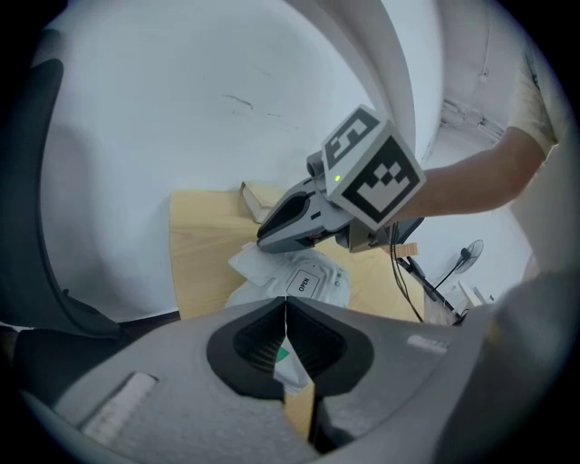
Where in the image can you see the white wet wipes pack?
[304, 284]

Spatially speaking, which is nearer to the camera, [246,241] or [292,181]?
[246,241]

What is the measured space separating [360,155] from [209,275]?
21.3cm

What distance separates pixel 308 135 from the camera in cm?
43.5

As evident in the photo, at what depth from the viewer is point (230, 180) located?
377 millimetres

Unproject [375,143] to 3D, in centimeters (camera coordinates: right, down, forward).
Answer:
(5.3, -5.3, 6.7)

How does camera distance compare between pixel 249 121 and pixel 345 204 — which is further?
pixel 249 121

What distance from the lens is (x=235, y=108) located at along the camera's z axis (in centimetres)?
25.8

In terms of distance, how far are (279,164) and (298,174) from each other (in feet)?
0.346

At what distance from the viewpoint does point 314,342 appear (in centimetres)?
6.6

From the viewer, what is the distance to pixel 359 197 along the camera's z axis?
9.0 centimetres

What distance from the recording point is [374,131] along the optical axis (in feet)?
0.219

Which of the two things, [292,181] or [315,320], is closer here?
[315,320]

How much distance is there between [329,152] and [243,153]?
328 millimetres

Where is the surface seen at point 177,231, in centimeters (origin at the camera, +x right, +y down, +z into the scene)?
(-19.7, 0.2, 20.0)

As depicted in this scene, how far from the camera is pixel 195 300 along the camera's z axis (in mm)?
135

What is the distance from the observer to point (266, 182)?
458 millimetres

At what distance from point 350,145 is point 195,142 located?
353 millimetres
